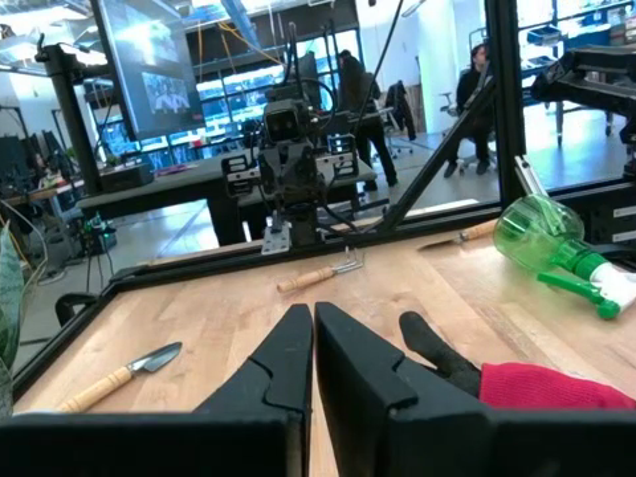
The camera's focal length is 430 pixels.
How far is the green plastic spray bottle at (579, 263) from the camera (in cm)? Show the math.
Physical span ≈ 17.3 cm
Endpoints: (506, 209), (631, 301)
Apparent span = √((631 - 506)² + (301 - 209)²) = 155 px
Depth = focal length · physical span / apparent span = 430 · 17.3 / 155 = 48.0 cm
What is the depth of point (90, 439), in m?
0.035
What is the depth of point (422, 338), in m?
0.324
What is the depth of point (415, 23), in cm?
468.5
